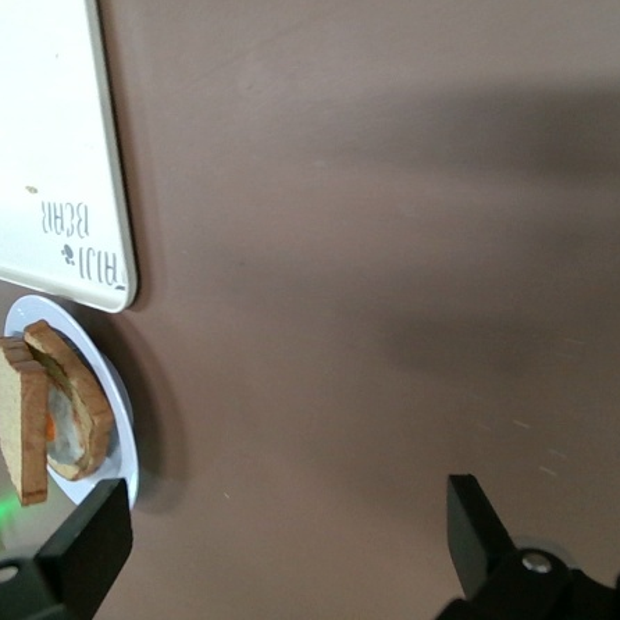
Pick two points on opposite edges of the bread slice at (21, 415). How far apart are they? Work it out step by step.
Physical size ≈ 13.8 cm
Edge pixels: (19, 339), (25, 505)
Size in pixels = √((25 - 19)² + (505 - 339)²) = 166 px
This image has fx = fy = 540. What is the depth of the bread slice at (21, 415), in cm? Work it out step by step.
Distance from the camera = focal length · physical size / size in pixels = 540 · 13.8 / 166 = 44.9 cm
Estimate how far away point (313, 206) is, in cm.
29.3
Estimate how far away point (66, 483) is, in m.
0.53
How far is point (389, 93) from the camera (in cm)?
24.9
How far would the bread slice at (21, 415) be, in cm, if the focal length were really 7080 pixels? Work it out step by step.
Distance from the camera = focal length · physical size / size in pixels = 7080 · 13.8 / 166 = 588.6 cm
